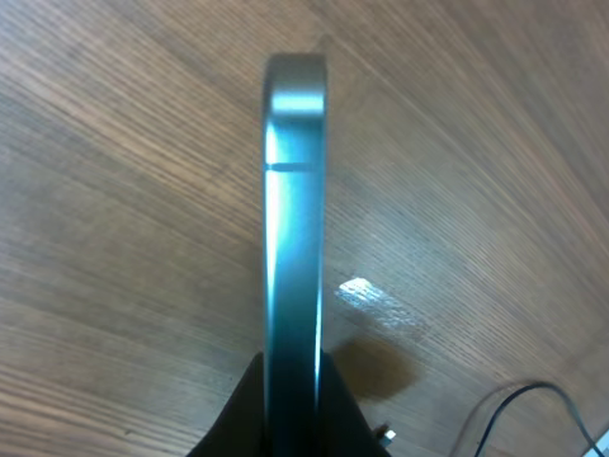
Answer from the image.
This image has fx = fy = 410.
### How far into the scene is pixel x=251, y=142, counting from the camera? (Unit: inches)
Roughly 7.8 inches.

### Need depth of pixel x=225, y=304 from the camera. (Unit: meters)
Its depth is about 0.226 meters.

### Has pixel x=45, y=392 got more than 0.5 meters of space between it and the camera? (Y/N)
N

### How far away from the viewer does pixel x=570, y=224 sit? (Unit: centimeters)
30.7 centimeters from the camera.

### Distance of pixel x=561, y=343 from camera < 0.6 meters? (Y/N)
Y

